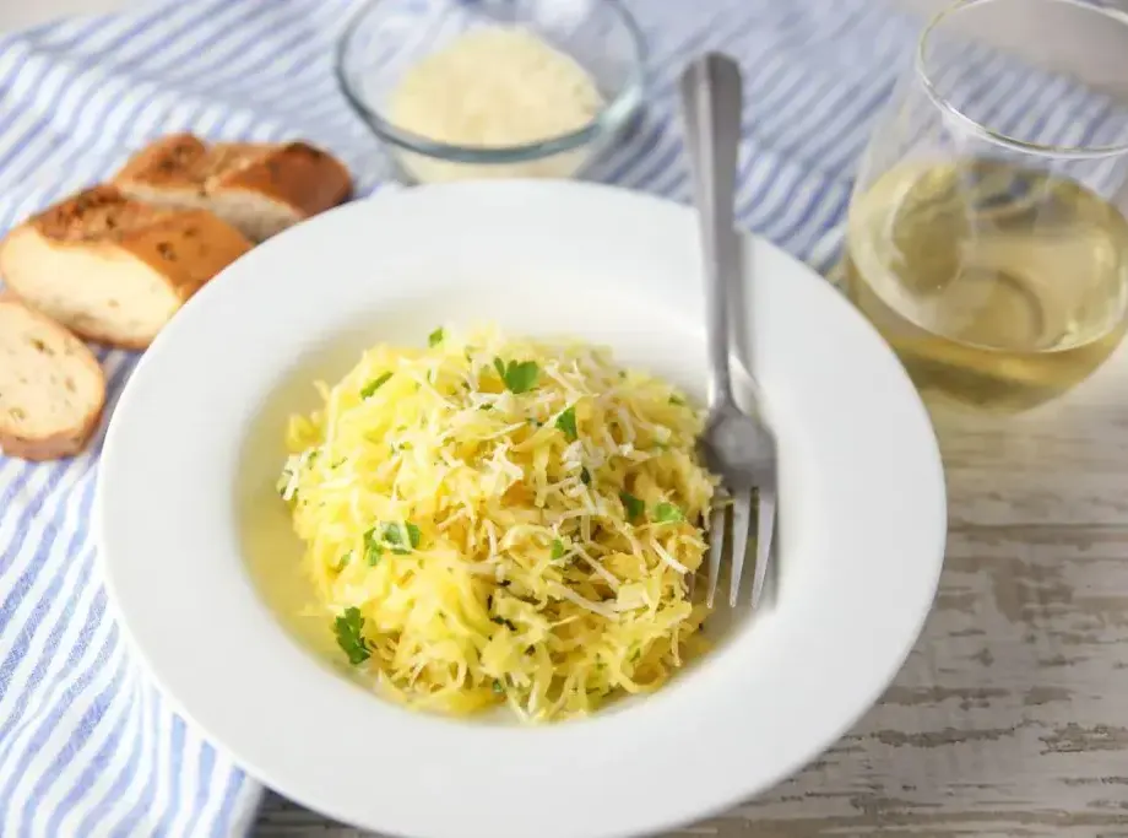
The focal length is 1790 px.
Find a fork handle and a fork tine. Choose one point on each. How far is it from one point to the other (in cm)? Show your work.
Fork handle: pixel (715, 195), depth ≈ 56.9 cm
Fork tine: pixel (763, 539), depth ≈ 50.3 cm
Gap across the image ≈ 10.5 cm
Depth gap = 56.9 - 50.3 = 6.6 cm
Distance = sqrt(gap across the image^2 + depth gap^2) = sqrt(10.5^2 + 6.6^2) = 12.4 cm
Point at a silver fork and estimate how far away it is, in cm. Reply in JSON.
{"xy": [720, 249], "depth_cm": 56.0}
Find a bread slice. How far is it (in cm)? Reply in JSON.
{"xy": [239, 180], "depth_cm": 62.9}
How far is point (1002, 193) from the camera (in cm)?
54.8
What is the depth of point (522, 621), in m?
0.486
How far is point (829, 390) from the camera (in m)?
0.528
